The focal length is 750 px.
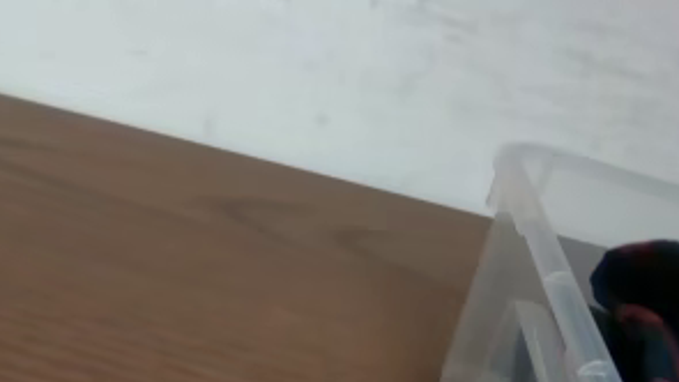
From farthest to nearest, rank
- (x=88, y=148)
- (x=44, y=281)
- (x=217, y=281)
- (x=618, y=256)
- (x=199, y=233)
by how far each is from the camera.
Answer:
(x=88, y=148), (x=199, y=233), (x=217, y=281), (x=44, y=281), (x=618, y=256)

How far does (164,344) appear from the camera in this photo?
1.243ft

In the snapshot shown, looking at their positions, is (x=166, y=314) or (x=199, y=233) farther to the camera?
(x=199, y=233)

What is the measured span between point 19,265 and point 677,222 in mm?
344

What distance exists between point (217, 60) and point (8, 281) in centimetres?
26.8

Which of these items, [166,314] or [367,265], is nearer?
[166,314]

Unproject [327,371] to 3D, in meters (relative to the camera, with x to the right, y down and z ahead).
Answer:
(-0.007, 0.098, 0.399)

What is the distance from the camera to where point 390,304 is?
47.9 cm

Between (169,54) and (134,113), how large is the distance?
0.191 feet

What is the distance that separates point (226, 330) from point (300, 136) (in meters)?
0.246

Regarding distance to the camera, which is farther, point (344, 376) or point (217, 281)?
point (217, 281)

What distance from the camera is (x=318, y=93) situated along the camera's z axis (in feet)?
1.979

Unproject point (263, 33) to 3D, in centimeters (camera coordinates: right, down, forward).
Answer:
(-6.0, -11.9, 58.5)

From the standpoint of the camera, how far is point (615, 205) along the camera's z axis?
1.247 feet

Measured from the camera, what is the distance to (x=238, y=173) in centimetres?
58.8

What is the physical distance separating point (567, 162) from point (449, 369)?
11.6cm

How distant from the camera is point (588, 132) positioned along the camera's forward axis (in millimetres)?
620

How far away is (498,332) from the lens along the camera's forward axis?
0.306 metres

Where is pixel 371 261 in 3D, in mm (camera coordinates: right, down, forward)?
(21, 50, 523)

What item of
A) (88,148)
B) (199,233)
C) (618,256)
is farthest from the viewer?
(88,148)

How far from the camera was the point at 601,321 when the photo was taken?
311 mm

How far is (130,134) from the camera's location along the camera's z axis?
1.946 feet

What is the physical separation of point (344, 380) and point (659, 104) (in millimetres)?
365
